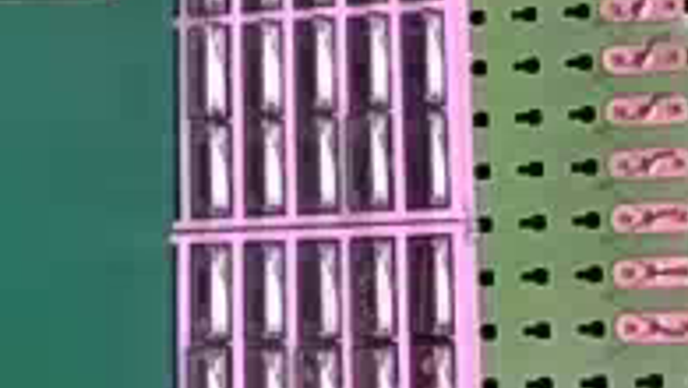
- What's the distance from my viewpoint to the spot at (224, 216)?
- about 0.602 metres
- Which one is more in the foreground, the spot at (315, 8) or the spot at (516, 231)?
- the spot at (315, 8)
- Which sits in front relative to the camera, the spot at (640, 269) or the spot at (12, 75)?
- the spot at (12, 75)
- Is it the case that the spot at (26, 206) is closer to the camera than the spot at (209, 89)?
- yes
